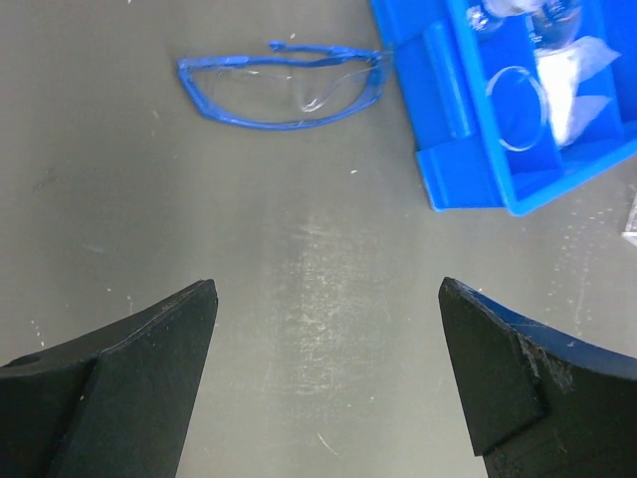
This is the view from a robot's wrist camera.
Question: Work out how far point (137, 143) is from the camera's viewpoint.
Answer: approx. 23.9 centimeters

Question: Find the distance between point (70, 355) and the camera.
Answer: approx. 7.8 centimeters

Question: How far into the scene is point (219, 380), counting from the camera?
Answer: approx. 26.7 centimeters

Question: Say which is nearer to the lens: point (59, 438) or point (302, 68).
Answer: point (59, 438)

